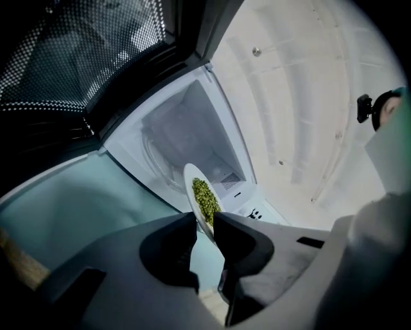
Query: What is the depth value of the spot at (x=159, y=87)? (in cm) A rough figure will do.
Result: about 11 centimeters
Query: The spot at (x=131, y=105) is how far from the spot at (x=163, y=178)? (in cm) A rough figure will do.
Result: about 17 centimeters
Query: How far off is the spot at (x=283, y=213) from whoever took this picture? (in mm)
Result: about 3178 millimeters
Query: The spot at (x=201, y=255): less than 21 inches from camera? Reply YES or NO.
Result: YES
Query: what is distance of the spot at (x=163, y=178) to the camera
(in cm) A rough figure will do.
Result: about 23 centimeters
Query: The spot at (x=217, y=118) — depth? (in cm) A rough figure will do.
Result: about 18 centimeters
